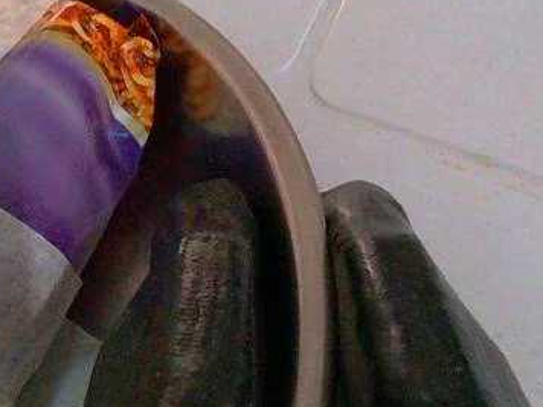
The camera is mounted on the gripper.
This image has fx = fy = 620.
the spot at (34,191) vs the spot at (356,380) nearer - the spot at (356,380)
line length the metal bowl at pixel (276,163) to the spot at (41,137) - 0.042 m
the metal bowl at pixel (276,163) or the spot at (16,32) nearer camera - the metal bowl at pixel (276,163)
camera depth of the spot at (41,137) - 0.102 m
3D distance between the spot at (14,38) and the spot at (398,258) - 0.081 m
